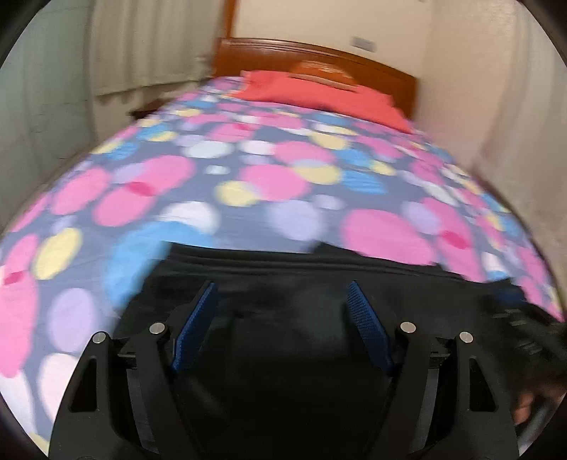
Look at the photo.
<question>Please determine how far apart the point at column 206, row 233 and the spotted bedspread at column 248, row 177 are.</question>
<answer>5.9 inches</answer>
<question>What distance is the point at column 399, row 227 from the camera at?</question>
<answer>12.7 inches</answer>
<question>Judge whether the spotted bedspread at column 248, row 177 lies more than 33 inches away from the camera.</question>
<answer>no</answer>
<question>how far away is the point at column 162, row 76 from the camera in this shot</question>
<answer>43.5 inches</answer>
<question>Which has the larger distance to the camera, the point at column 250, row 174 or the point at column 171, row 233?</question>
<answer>the point at column 250, row 174</answer>
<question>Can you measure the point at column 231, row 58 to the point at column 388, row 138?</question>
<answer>45.2 inches</answer>
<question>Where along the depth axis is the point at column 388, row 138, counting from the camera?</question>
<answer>28.5 inches</answer>
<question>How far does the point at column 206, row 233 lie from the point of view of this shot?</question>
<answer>10.1 inches</answer>
